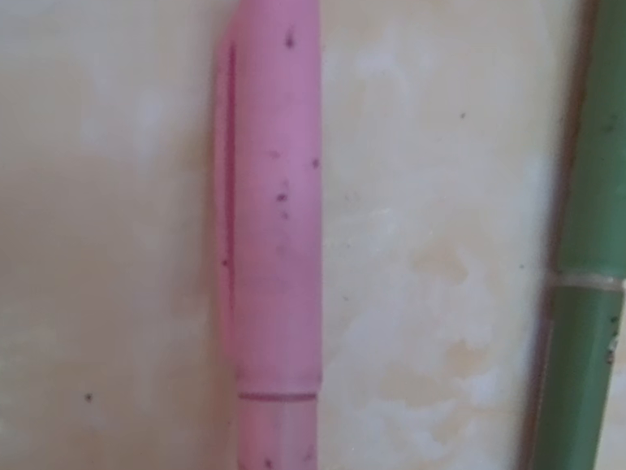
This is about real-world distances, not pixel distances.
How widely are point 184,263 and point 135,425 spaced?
26 millimetres

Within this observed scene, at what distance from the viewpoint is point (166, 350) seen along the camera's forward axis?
0.088 m

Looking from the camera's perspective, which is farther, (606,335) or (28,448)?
(606,335)

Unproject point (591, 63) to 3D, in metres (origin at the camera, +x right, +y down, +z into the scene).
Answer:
(0.052, -0.029, 0.113)

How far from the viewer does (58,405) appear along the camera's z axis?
8.2 centimetres

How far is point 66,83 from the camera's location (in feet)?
0.281

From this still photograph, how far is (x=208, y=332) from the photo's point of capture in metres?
0.090

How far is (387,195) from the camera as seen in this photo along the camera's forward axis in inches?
4.05

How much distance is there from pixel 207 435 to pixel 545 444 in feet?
0.217

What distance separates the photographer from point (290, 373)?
75mm

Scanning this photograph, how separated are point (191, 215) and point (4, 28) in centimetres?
3.7

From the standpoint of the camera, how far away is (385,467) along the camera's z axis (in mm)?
100

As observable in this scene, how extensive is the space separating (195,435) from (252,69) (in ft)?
0.181

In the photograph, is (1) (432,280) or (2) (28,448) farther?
(1) (432,280)

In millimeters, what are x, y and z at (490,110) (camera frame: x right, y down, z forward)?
(33, -21, 111)

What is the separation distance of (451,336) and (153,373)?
57 millimetres

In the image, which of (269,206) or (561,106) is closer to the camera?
(269,206)

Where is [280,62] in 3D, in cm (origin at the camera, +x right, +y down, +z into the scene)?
(-0.5, -2.2, 8.1)

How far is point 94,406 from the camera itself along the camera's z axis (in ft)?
0.274

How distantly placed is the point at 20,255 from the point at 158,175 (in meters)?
0.024

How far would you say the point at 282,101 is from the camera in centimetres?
8.1
